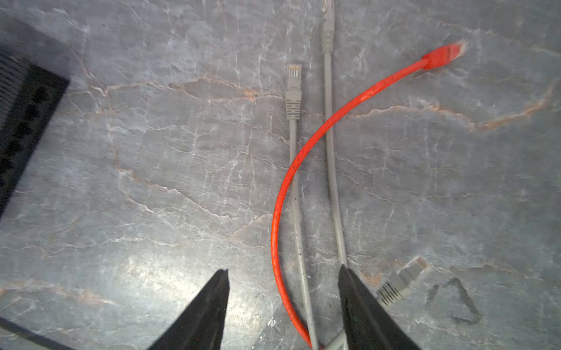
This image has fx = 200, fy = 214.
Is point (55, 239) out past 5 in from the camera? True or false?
true

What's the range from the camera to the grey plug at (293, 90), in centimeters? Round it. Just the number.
16

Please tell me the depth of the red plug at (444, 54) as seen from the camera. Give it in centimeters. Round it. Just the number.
16

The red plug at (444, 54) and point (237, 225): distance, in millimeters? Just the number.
213

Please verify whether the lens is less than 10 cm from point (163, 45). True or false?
false

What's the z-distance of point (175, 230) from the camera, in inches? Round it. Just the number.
7

